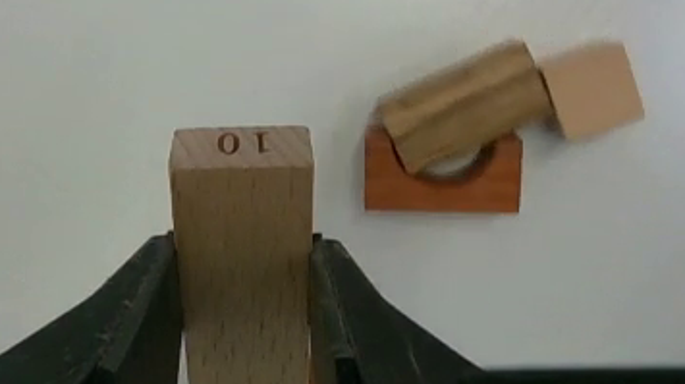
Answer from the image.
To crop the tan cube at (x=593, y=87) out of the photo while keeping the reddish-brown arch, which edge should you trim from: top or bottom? top
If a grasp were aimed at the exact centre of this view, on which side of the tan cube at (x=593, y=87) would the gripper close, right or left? left
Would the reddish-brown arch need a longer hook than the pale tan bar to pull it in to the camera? yes
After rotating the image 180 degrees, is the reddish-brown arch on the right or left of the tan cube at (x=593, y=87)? right
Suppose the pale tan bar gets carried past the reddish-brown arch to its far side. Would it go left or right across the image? right
